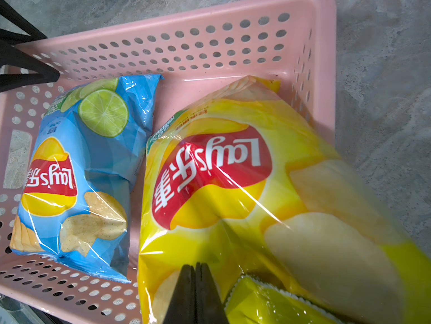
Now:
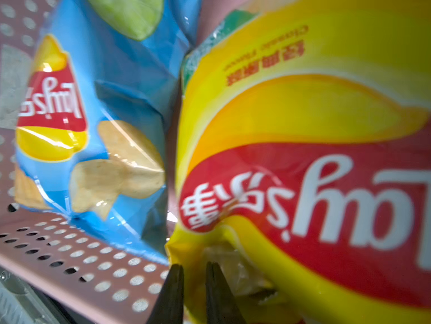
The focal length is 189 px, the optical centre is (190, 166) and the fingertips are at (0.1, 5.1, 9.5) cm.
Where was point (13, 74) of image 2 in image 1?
[16, 141]
